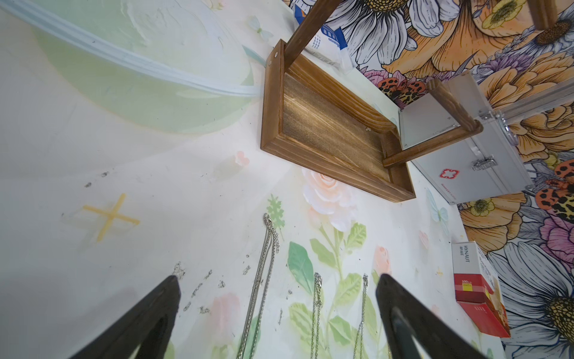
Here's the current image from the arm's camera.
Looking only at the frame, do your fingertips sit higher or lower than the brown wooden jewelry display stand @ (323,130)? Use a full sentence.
In the frame, the fingertips appear lower than the brown wooden jewelry display stand @ (323,130).
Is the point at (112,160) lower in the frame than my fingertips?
No.
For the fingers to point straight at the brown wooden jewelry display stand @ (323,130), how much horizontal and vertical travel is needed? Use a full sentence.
Along its own axes, the gripper should go toward the brown wooden jewelry display stand @ (323,130) by 7.0 cm right and 0.0 cm up.
